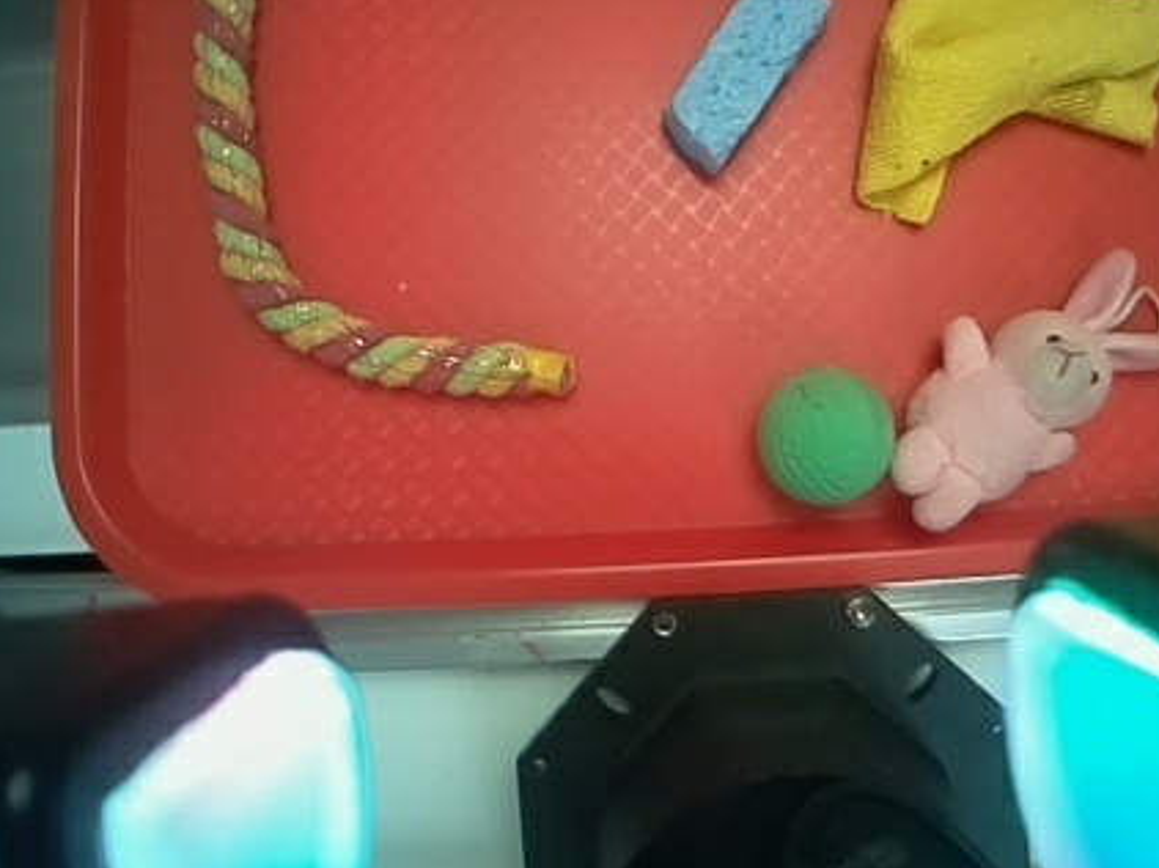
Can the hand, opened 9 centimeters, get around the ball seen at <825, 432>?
yes
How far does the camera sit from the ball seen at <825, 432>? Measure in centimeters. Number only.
25.5
